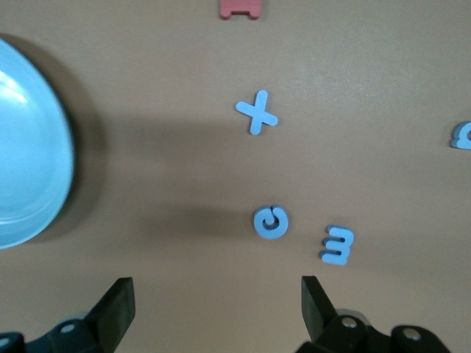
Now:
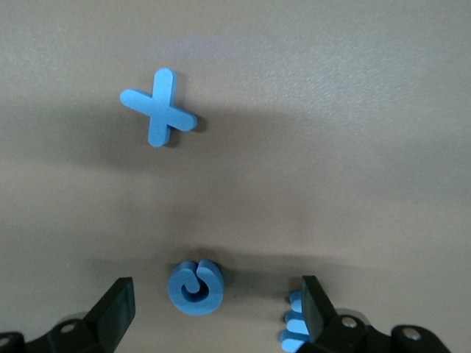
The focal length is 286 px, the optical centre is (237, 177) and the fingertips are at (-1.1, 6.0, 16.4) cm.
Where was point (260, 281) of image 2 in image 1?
[310, 218]
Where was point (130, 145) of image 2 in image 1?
[239, 133]
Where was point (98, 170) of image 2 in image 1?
[217, 148]
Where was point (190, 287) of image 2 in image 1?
[267, 220]
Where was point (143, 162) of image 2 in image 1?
[245, 144]
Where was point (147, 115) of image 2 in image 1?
[251, 116]
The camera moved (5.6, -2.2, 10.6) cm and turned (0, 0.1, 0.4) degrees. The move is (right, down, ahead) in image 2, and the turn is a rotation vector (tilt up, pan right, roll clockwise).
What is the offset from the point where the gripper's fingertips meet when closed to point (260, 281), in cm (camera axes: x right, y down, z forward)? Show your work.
Match in image 1: (310, 218)
Lens distortion: small
Corrected for the turn = (310, 218) rotated by (0, -0.1, -0.4) degrees = (310, 217)
Disparity in y = 217 - 281 = -64 px
Pixels from centre = 217 - 177 = 40 px
Depth = (focal length * move down - pixels from centre * move ahead) / disparity = (286 * (-2.2) - 40 * 10.6) / (-64) = (-629.2 - 424) / (-64) = -1053.2 / (-64) = 16.5 cm
Right of the camera = (x - centre x) * depth / focal length = (260 - 237) * 16.5 / 286 = 1.3 cm
Down from the camera = (y - centre y) * depth / focal length = (281 - 177) * 16.5 / 286 = 6.0 cm
From the fingertips = (right, down, depth) - fingertips = (1.3, 6.0, 16.5) - (-1.1, 6.0, 16.4) = (2.4, 0.0, 0.1) cm
Is that point where the fingertips would close? maybe
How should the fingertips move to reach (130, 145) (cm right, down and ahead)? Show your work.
Match in image 1: (239, 133)
Lens distortion: small
Corrected for the turn = (239, 133) rotated by (0, -0.1, -0.4) degrees = (238, 133)
Disparity in x = 238 - 130 = 108 px
Pixels from centre = 238 - 237 = 1 px
Depth = (focal length * move right - pixels from centre * move ahead) / disparity = (286 * 5.6 - 1 * 10.6) / 108 = (1601.6 - 10.6) / 108 = 1591 / 108 = 14.7 cm
Right of the camera = (x - centre x) * depth / focal length = (130 - 237) * 14.7 / 286 = -5.5 cm
Down from the camera = (y - centre y) * depth / focal length = (145 - 177) * 14.7 / 286 = -1.6 cm
From the fingertips = (right, down, depth) - fingertips = (-5.5, -1.6, 14.7) - (-1.1, 6.0, 16.4) = (-4.4, -7.6, -1.7) cm
Is that point where the fingertips would close? no
